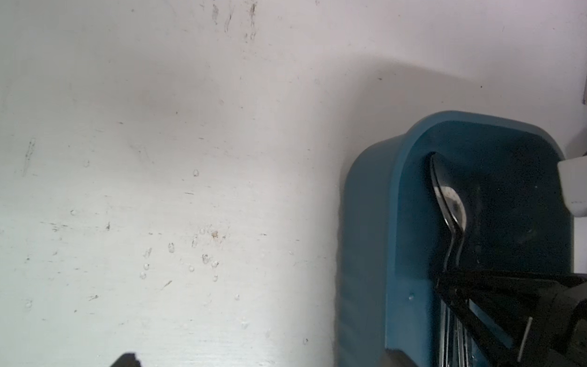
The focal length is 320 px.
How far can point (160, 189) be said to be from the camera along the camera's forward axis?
18.3 cm

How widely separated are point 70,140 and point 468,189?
0.975 ft

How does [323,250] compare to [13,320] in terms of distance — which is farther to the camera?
[323,250]

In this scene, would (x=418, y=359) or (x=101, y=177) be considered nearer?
(x=101, y=177)

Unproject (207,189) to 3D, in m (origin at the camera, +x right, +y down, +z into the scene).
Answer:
(-0.055, 0.004, 0.196)

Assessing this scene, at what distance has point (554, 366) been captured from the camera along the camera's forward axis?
0.181 meters

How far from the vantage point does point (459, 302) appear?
0.813ft

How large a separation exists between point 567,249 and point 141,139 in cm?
30.0

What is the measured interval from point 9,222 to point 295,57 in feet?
0.638

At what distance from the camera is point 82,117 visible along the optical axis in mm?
166

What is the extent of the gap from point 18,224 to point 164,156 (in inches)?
3.20

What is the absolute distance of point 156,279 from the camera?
0.594 feet

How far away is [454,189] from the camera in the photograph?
269mm

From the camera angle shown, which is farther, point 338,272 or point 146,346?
point 338,272

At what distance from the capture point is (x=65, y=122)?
16.2 cm

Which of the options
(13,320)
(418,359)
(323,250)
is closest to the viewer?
(13,320)

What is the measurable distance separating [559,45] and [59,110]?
18.18 inches

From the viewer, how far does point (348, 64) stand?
244 mm

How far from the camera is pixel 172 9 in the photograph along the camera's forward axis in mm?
188

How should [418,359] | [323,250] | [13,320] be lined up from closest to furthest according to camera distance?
[13,320]
[323,250]
[418,359]

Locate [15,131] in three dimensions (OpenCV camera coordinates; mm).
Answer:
(-146, -25, 152)

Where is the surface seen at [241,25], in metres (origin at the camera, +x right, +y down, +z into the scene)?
(-0.036, -0.098, 0.208)

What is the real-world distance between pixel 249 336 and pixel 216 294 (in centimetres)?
3.6
